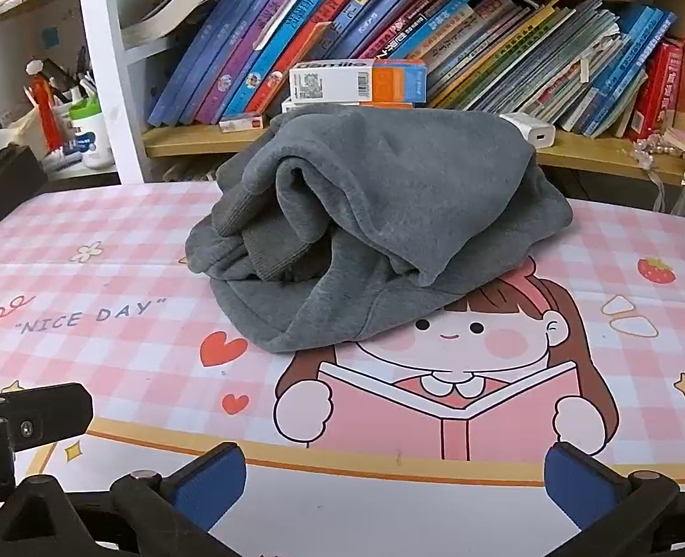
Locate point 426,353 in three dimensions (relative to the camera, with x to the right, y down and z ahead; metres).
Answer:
(0.053, 0.047, 0.299)

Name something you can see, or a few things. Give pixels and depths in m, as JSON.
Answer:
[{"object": "cartoon girl", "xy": [448, 394], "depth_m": 0.270}]

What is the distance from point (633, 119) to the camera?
492 mm

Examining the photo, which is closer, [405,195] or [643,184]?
[405,195]

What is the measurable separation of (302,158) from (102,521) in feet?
0.731

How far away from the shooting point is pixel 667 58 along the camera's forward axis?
1.357 ft

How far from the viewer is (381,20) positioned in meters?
0.483

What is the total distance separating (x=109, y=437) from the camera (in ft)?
0.852

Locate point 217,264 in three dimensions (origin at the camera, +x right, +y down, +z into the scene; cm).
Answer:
(-8.9, -1.1, 33.1)

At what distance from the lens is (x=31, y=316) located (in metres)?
0.368

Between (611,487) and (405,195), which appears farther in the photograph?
(405,195)

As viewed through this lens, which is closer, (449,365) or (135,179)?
(449,365)

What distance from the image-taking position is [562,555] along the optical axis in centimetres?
5.6

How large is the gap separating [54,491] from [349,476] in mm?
182

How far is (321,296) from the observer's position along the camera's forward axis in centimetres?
29.0

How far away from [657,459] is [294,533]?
0.668 feet

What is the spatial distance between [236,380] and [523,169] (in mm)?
274

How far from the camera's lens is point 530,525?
19.6 centimetres
